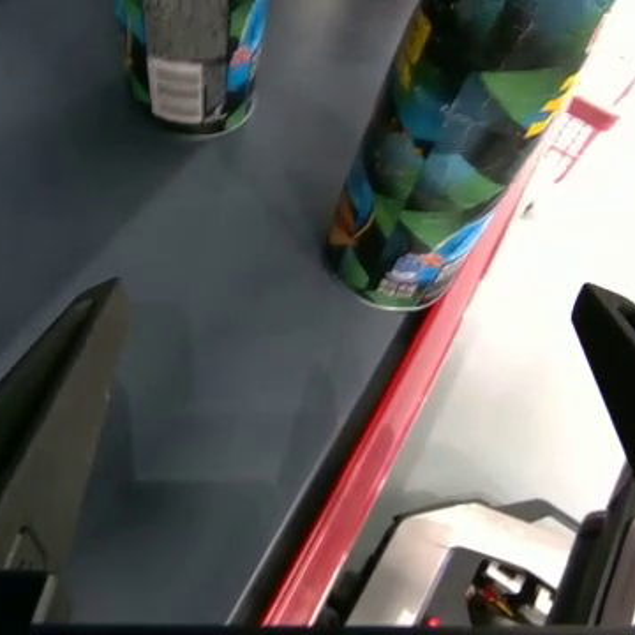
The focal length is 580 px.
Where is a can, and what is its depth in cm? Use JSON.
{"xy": [491, 55], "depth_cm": 15.7}
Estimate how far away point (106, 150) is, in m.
0.29
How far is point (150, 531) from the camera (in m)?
0.21
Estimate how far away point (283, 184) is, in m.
0.30
